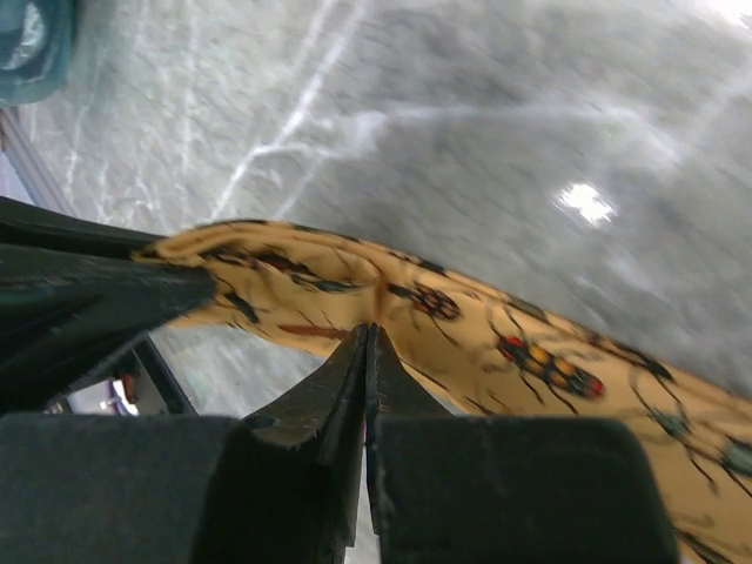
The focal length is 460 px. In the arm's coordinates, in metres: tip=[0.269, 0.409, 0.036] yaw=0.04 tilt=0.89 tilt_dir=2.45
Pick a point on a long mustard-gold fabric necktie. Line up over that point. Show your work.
Long mustard-gold fabric necktie: at (296, 284)
Going straight down, the gripper lands at: (408, 318)
Gap right in the picture ≈ -0.019 m
Gap up in the picture ≈ 0.016 m
Picture right, in the arm's axes = (cos(yaw), sin(yaw)) = (cos(0.04), sin(0.04)) = (0.999, 0.040)
Picture up, in the arm's axes = (-sin(yaw), cos(yaw)) = (-0.040, 0.999)
Move = gap right · picture right + gap up · picture up = -0.019 · (0.999, 0.040) + 0.016 · (-0.040, 0.999) = (-0.020, 0.015) m
Target = tip + move = (0.269, 0.409) + (-0.020, 0.015) = (0.249, 0.424) m
Distance to move = √((-0.020)² + 0.015²) = 0.025 m
Already lined up (within 0.02 m)? 0.025 ≥ 0.02, so no
